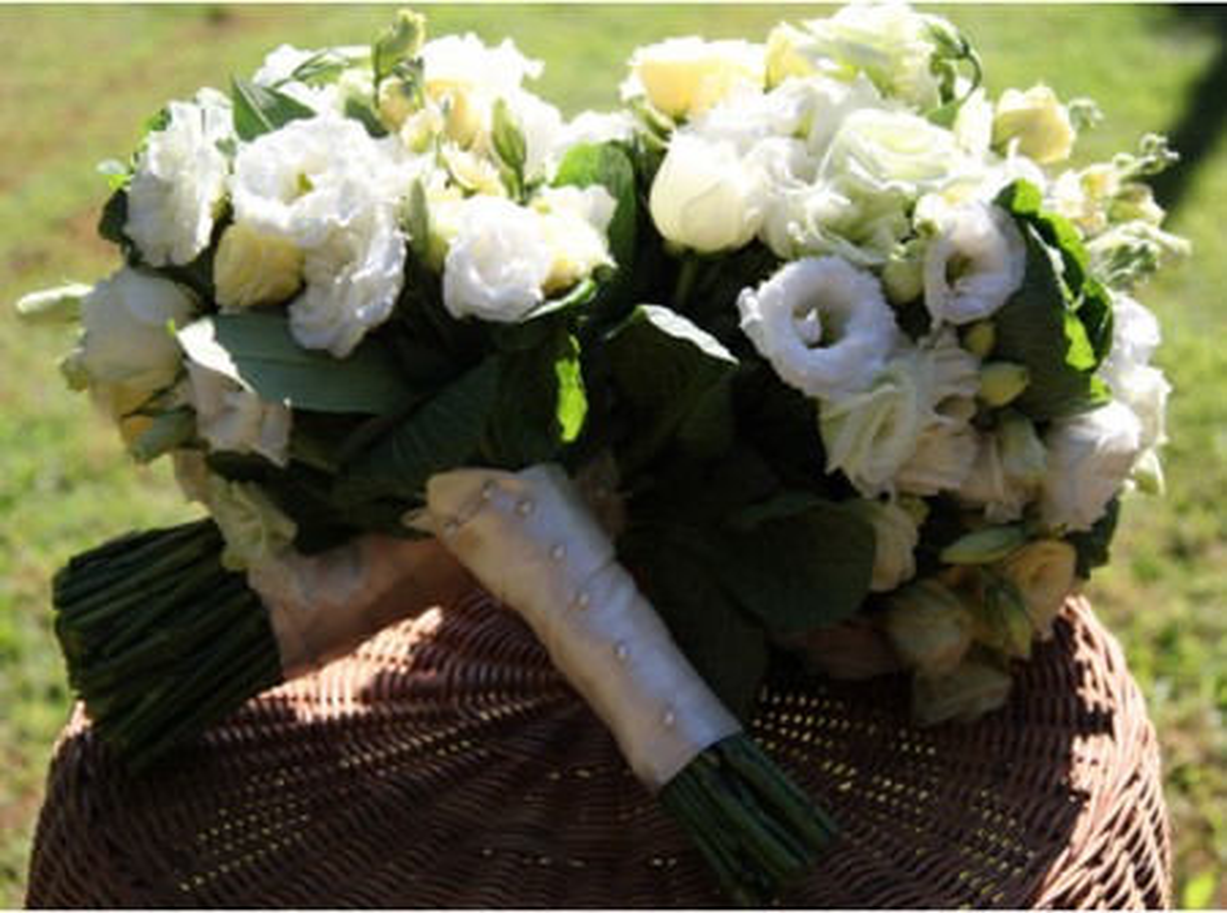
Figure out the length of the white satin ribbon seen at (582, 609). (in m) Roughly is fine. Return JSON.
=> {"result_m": 0.13}
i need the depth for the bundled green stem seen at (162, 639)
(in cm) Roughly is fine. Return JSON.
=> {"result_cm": 100}
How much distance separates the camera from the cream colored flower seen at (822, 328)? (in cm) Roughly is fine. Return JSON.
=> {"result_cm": 94}
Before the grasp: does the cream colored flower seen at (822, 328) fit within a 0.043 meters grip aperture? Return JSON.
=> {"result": false}
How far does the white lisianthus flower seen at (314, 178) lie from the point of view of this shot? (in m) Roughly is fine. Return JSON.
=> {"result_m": 0.93}
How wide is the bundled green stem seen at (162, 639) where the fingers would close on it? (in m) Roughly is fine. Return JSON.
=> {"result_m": 0.08}
